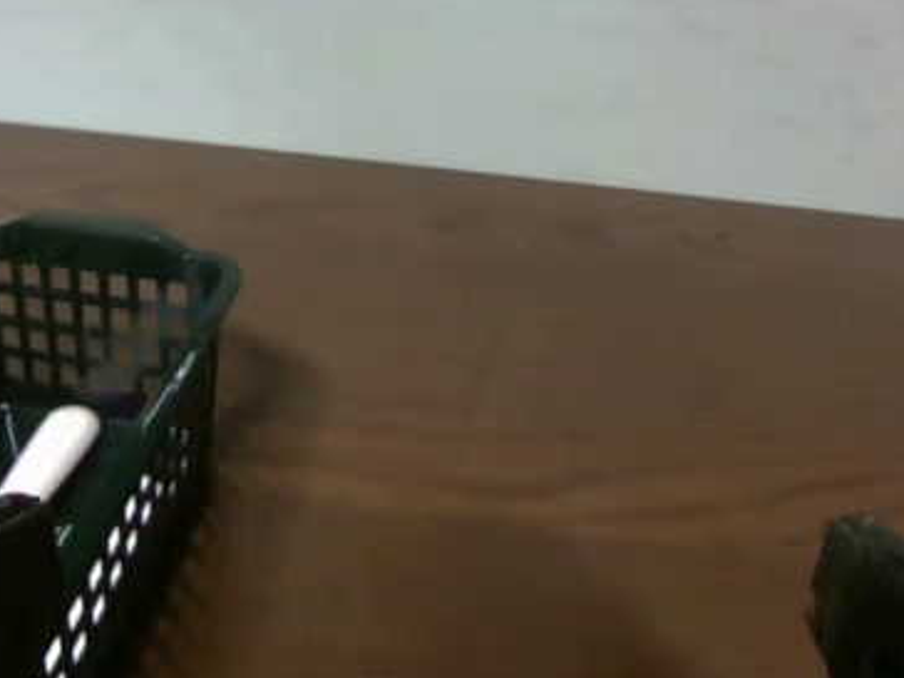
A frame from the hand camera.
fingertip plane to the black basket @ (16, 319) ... 222mm
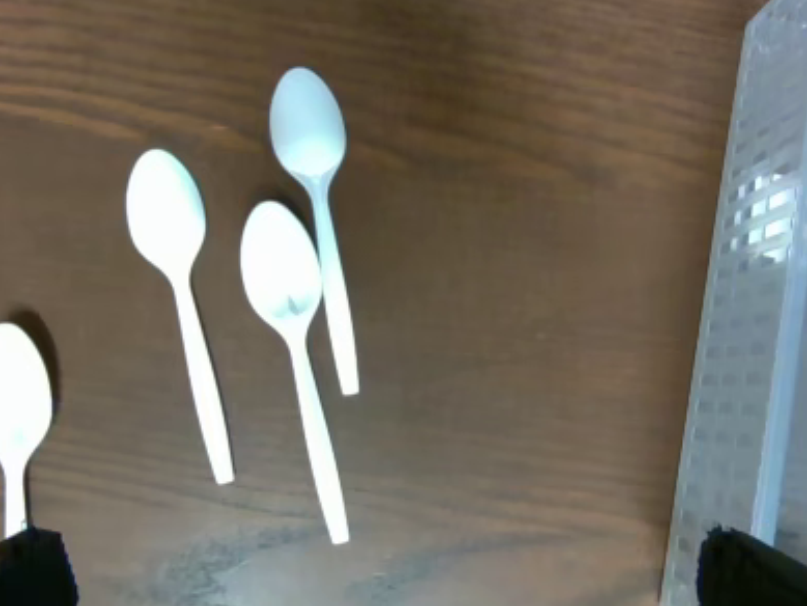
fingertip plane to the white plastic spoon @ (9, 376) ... 208mm
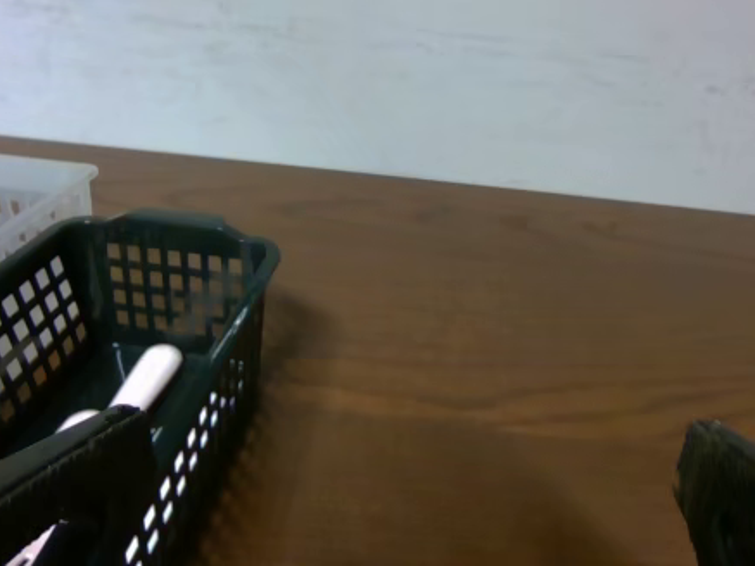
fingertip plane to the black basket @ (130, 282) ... 220mm
